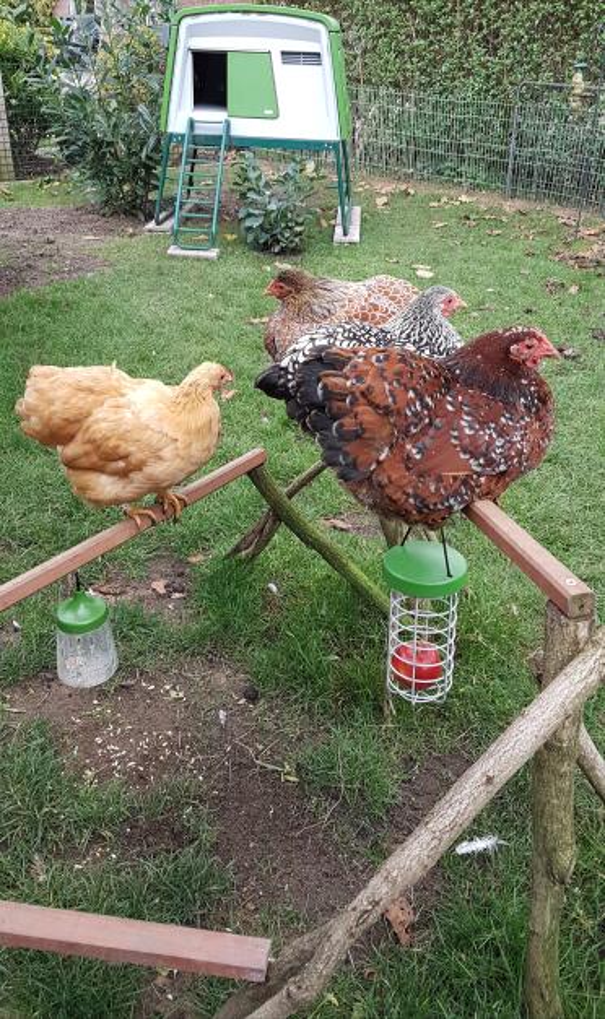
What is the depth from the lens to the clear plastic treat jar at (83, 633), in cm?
265.0
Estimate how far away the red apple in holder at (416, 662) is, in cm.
262.1
